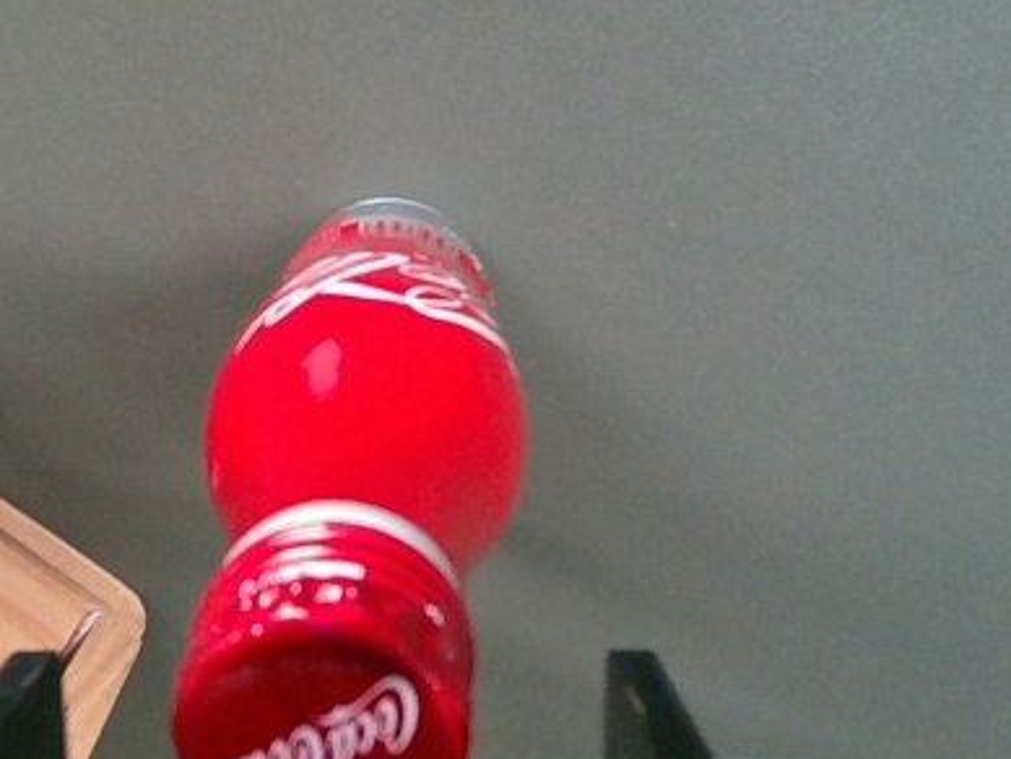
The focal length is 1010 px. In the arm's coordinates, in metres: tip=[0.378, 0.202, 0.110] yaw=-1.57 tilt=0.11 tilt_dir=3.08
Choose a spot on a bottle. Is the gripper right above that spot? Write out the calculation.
Bottle: at (365, 414)
Spot straight below the gripper: (356, 418)
Error right in the image ~ 0.008 m
Error up in the image ~ 0.046 m
Image right, in the arm's axes = (cos(yaw), sin(yaw)) = (cos(-1.57), sin(-1.57)) = (0.001, -1.000)
Image up, in the arm's axes = (-sin(yaw), cos(yaw)) = (1.000, 0.001)
Move = error right * image right + error up * image up = 0.008 * (0.001, -1.000) + 0.046 * (1.000, 0.001) = (0.046, -0.008) m
Goal = tip + move = (0.378, 0.202) + (0.046, -0.008) = (0.424, 0.194) m
Distance to move = sqrt(0.046**2 + (-0.008)**2) = 0.047 m
Lined up (within 0.02 m)? 0.047 >= 0.02, so no
